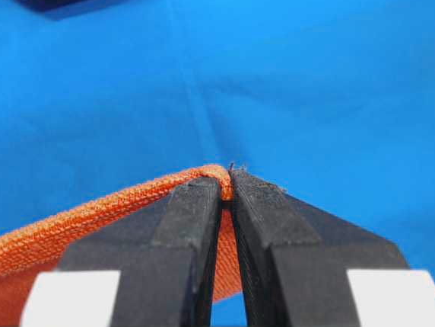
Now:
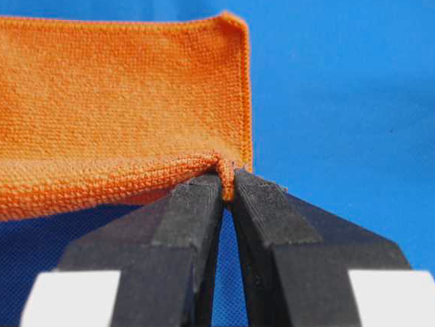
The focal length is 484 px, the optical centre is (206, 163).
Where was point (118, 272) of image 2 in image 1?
on the gripper
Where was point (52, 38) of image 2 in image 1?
hidden
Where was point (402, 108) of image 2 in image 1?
[399, 229]
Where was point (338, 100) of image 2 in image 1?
hidden
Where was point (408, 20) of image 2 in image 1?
[390, 157]
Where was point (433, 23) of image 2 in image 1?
[410, 154]
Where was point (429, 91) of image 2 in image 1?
[417, 211]
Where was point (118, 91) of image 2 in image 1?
hidden
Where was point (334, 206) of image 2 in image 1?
hidden
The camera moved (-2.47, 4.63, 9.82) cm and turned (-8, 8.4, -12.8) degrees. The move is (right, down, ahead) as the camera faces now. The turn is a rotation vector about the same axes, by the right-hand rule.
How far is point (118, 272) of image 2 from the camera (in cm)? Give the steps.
In image 1: it moves with the camera, so can't triangulate
Depth ~ 8.8 cm
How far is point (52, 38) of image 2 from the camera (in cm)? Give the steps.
In image 1: hidden, so can't triangulate
Depth ~ 22.7 cm
